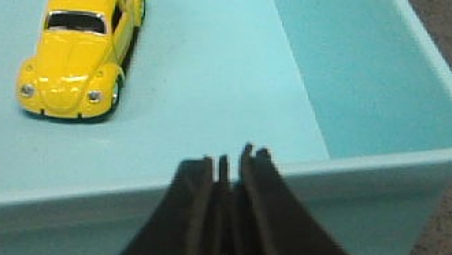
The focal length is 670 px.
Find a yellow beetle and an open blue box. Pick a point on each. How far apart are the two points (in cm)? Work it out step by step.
Yellow beetle: pixel (82, 43), depth ≈ 32.0 cm
Open blue box: pixel (388, 159), depth ≈ 18.2 cm
Difference in the image plane ≈ 11.6 cm
Depth difference = 32.0 - 18.2 = 13.8 cm
Straight-line distance = sqrt(difference in the image plane^2 + depth difference^2) = sqrt(11.6^2 + 13.8^2) = 18.0 cm
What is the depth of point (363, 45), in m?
0.266
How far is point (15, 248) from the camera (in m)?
0.182
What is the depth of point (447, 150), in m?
0.185
